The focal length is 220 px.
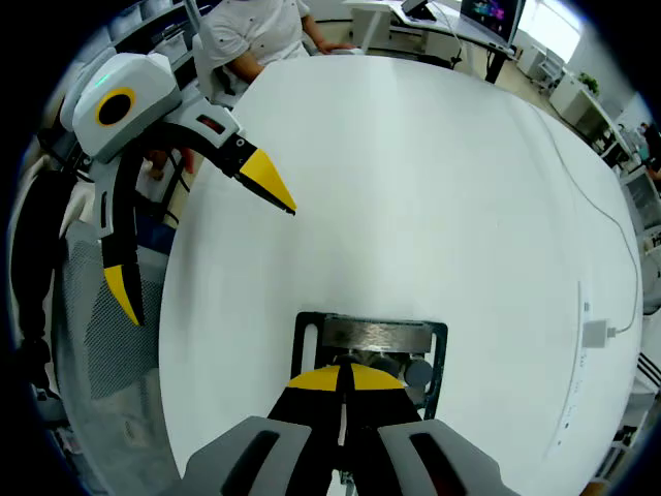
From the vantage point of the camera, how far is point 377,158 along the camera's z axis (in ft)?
0.749

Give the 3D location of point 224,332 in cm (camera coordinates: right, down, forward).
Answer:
(-11.6, 7.0, 18.9)

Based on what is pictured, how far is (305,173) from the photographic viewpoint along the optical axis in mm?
228

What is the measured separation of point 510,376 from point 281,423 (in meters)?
0.240

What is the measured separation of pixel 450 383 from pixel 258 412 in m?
0.188

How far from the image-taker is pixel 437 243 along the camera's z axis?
200 millimetres

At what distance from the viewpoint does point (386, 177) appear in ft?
0.726

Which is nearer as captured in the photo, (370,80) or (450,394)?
(450,394)

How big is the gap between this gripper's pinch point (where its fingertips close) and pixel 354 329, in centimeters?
2.5

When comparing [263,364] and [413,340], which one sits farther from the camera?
[263,364]

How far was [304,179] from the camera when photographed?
226mm

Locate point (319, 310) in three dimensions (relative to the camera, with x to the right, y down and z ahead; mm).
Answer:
(-19, 43, 190)

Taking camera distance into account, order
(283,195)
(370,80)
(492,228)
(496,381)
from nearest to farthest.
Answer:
1. (283,195)
2. (496,381)
3. (492,228)
4. (370,80)

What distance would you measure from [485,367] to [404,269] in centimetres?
13.5

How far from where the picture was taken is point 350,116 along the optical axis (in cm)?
25.0

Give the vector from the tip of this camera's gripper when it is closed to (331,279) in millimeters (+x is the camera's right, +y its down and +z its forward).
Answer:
(-13, -46, 71)

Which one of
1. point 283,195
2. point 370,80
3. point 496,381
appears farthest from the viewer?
point 370,80

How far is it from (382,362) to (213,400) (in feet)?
0.622

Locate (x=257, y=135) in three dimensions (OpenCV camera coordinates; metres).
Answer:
(-0.116, -0.175, 0.252)

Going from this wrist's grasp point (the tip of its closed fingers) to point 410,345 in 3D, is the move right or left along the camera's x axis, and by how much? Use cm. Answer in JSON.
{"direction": "right", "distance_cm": 4.4}

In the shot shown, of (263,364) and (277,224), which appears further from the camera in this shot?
(277,224)

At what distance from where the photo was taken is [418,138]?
0.771 ft

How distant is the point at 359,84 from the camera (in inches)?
10.79

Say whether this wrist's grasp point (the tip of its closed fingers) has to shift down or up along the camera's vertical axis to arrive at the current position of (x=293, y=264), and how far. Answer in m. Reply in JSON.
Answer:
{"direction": "up", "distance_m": 0.060}

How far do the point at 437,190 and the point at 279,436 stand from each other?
0.803ft

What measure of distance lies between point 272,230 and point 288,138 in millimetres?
131

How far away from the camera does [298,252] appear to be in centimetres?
20.5
